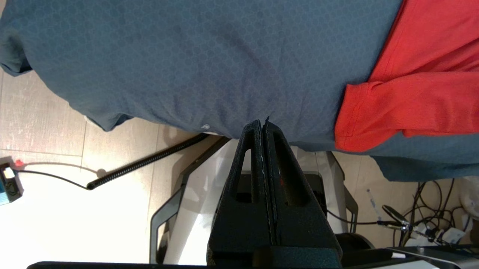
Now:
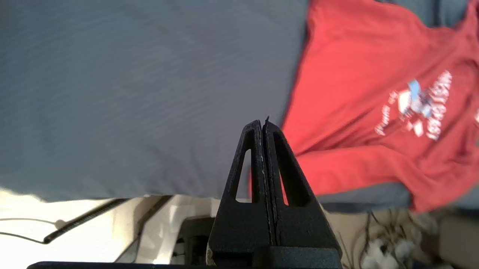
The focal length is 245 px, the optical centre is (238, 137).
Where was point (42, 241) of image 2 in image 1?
[86, 187]
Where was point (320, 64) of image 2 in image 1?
out of view
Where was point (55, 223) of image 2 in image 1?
[97, 172]
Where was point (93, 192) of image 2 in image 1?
[158, 104]
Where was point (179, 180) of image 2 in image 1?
[258, 95]
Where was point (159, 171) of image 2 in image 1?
[239, 78]
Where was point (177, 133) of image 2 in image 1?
[267, 27]
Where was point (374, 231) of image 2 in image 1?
[420, 215]
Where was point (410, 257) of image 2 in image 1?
[459, 247]
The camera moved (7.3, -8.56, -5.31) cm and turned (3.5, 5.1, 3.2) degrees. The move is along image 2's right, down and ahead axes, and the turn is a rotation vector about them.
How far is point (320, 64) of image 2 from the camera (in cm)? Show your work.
Same point in image 1: out of view, so can't triangulate
Estimated depth ≈ 35.9 cm
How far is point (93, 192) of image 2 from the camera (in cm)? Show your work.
Same point in image 1: (158, 104)
Lens distortion: small
Corrected for the turn = (158, 104) rotated by (-3.5, -5.1, -3.2) degrees = (132, 124)
Disparity in y = 124 − 192 = -68 px
Pixels from centre = 124 − 137 = -13 px
Depth = (focal length × move down − pixels from centre × move ahead) ÷ disparity = (245 × (-8.56) − (-13) × (-5.31)) ÷ (-68) = (-2097.2 − 69.03) ÷ (-68) = -2166.23 ÷ (-68) = 31.9 cm
